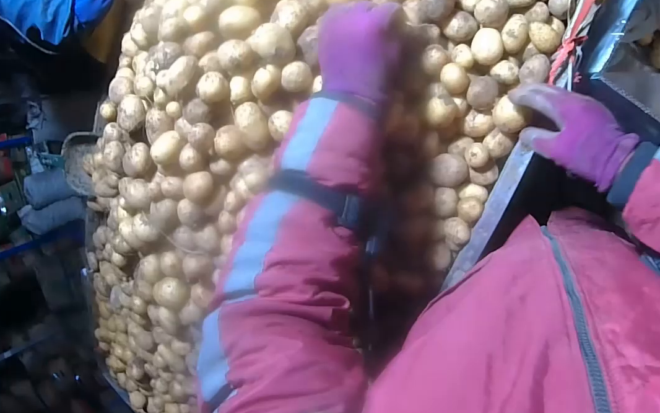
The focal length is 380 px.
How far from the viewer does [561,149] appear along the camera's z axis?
32.6 centimetres

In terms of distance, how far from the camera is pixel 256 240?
12.64 inches

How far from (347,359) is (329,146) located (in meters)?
0.184

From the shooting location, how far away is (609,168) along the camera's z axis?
11.20 inches

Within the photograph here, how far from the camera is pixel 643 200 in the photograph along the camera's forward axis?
253mm

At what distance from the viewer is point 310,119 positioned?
0.354m

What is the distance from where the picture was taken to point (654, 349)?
0.141 m

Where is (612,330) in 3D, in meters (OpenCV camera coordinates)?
(0.162, 0.082, 0.173)

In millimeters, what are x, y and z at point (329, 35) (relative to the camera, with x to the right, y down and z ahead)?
(-5, -180, 376)

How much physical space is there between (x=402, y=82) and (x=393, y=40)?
0.251 ft

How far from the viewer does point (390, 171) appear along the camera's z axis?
0.491m

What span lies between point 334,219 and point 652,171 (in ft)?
0.964

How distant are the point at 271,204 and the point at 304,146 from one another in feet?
0.200

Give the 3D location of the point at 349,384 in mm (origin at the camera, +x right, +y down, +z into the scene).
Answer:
(9, 136, 270)

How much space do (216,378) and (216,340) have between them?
0.030 meters

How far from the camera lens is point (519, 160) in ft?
1.427

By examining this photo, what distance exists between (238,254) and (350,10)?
0.278 meters

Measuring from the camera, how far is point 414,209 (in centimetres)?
51.5
